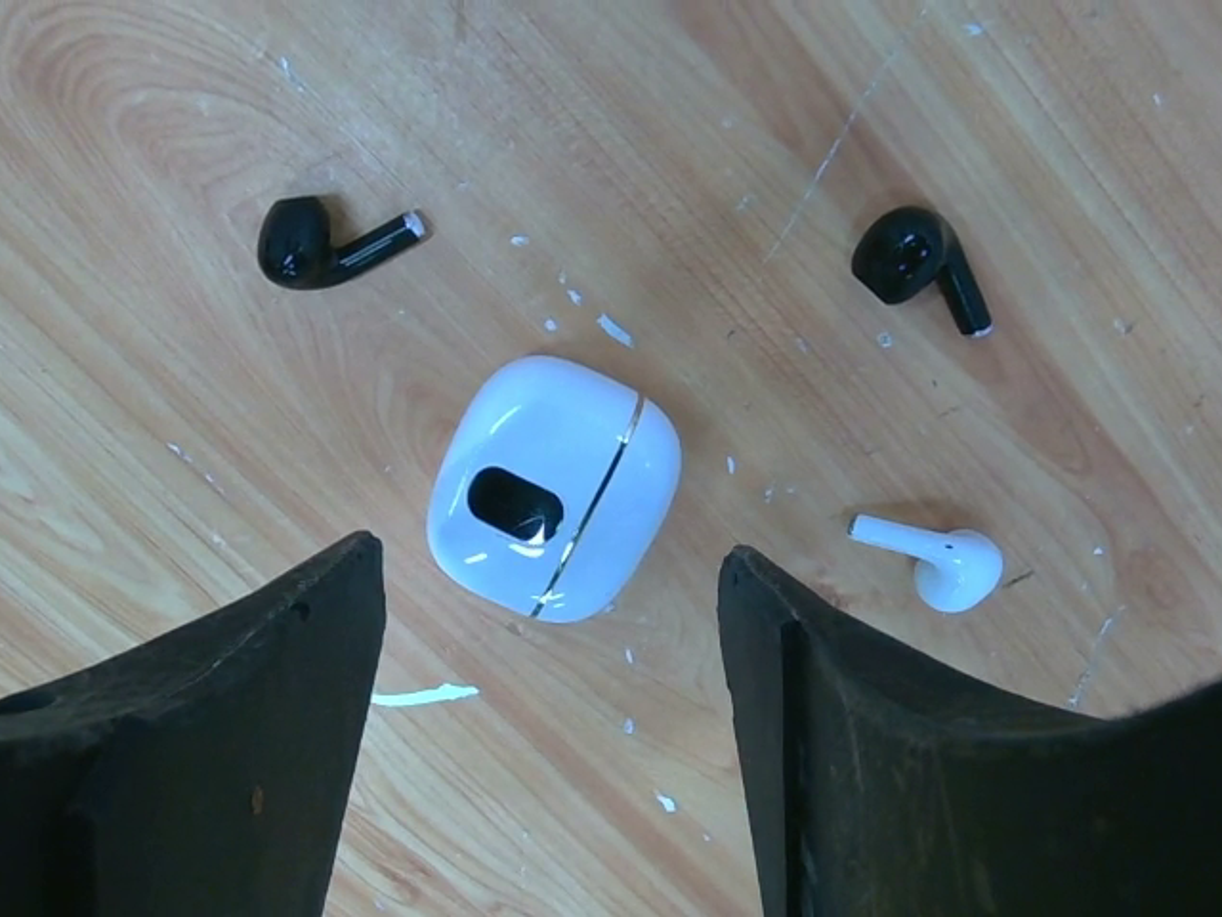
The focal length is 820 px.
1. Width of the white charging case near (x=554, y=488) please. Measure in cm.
Approx. 4.4 centimeters
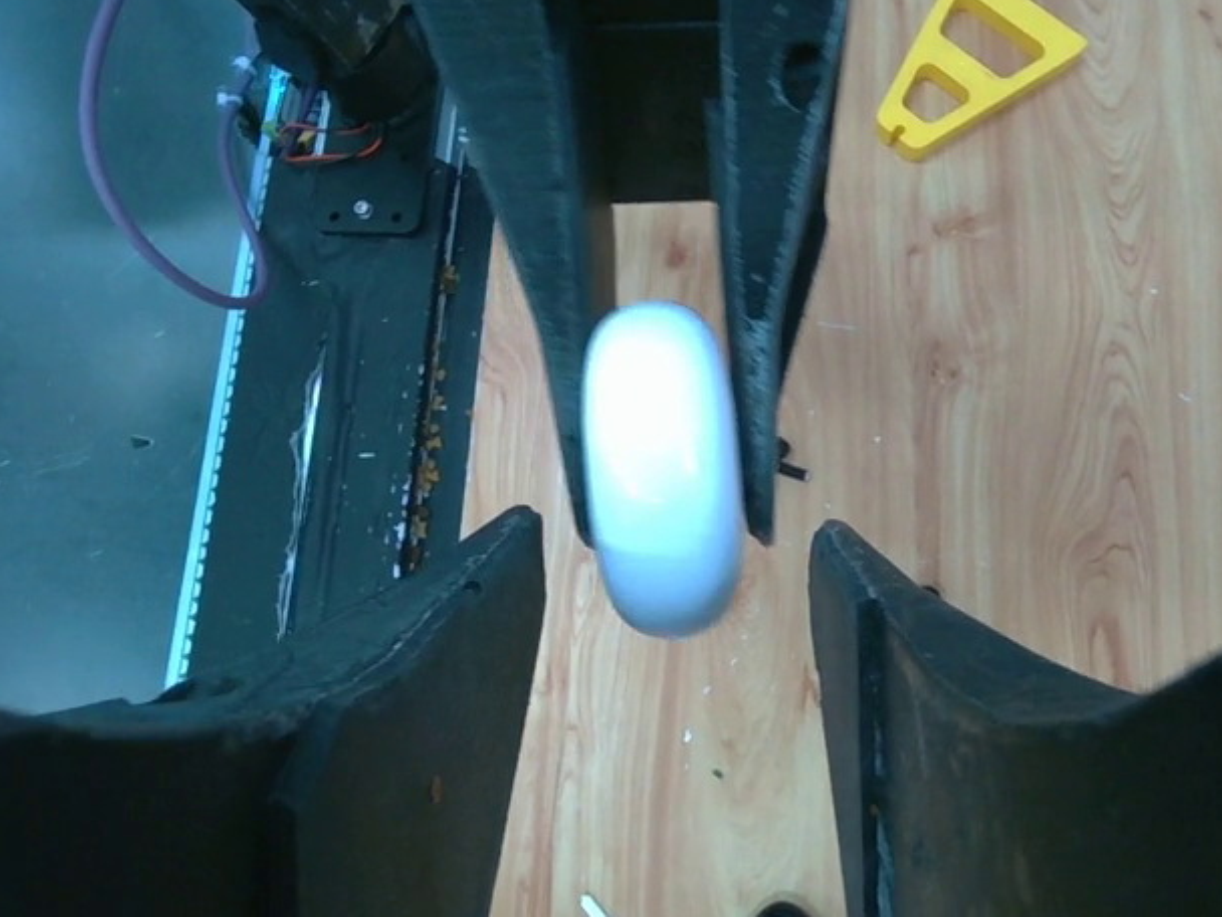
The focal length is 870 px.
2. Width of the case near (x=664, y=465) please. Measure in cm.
Approx. 2.3 centimeters
